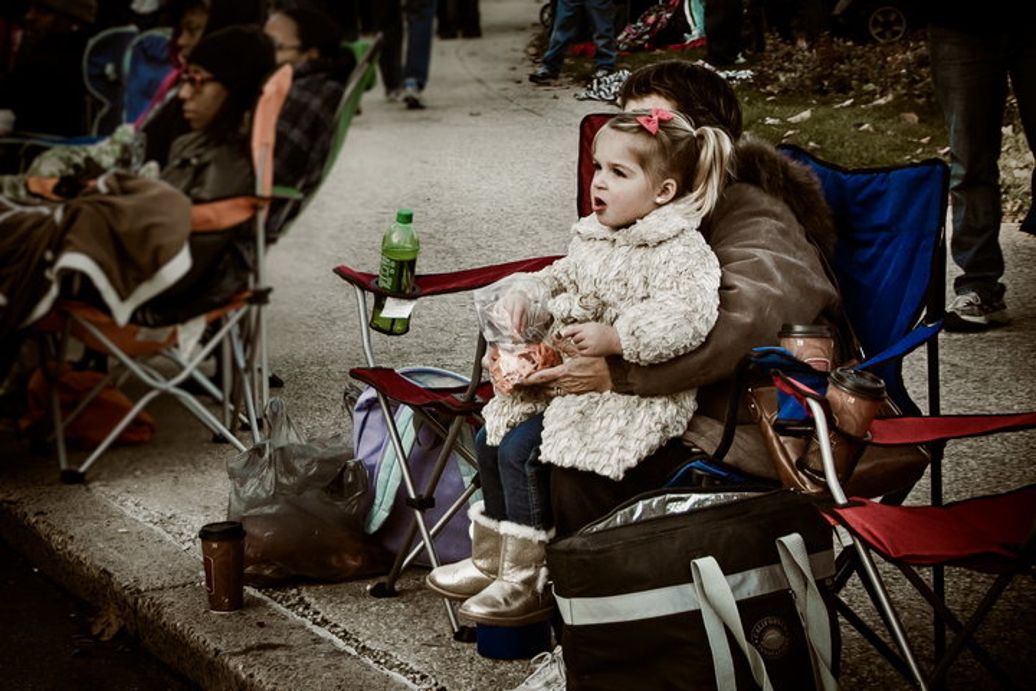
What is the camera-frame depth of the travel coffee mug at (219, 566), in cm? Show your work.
Opposite edges: (223, 520), (223, 612)
Real size across the line of sight ~ 20.5 cm
Apparent size = 612 - 520 = 92 px
Focal length ~ 2590 px
Depth = focal length * real size / apparent size = 2590 * 20.5 / 92 = 577.1 cm
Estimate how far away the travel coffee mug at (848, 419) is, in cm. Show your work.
Opposite edges: (860, 370), (823, 480)
Real size across the line of sight ~ 19.6 cm
Apparent size = sqrt((860 - 823)**2 + (480 - 370)**2) = 116 px
Depth = focal length * real size / apparent size = 2590 * 19.6 / 116 = 437.6 cm
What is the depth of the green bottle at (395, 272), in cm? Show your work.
Opposite edges: (407, 209), (388, 335)
Real size across the line of sight ~ 30.0 cm
Apparent size = sqrt((407 - 388)**2 + (335 - 209)**2) = 127 px
Depth = focal length * real size / apparent size = 2590 * 30.0 / 127 = 611.8 cm
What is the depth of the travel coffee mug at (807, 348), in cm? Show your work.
Opposite edges: (778, 344), (835, 344)
Real size across the line of sight ~ 10.3 cm
Apparent size = 835 - 778 = 57 px
Depth = focal length * real size / apparent size = 2590 * 10.3 / 57 = 468.0 cm
